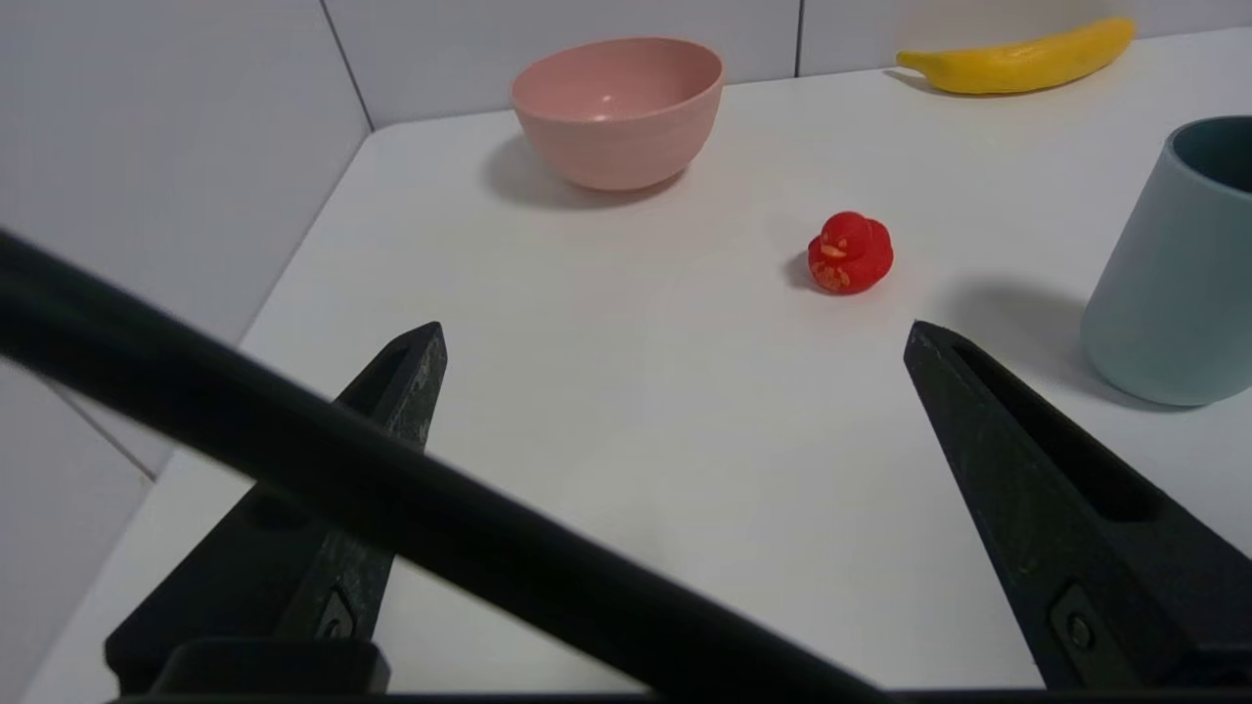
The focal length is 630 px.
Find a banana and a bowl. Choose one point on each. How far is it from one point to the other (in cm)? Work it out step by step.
Banana: at (1037, 65), depth ~ 48.2 cm
Bowl: at (614, 101), depth ~ 51.0 cm
Offset in the image plane ~ 32.7 cm
Depth offset = 51.0 - 48.2 = 2.8 cm
Distance = sqrt(offset in the image plane**2 + depth offset**2) = sqrt(32.7**2 + 2.8**2) = 32.8 cm
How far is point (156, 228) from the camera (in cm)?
33.1
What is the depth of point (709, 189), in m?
0.45
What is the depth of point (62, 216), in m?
0.28
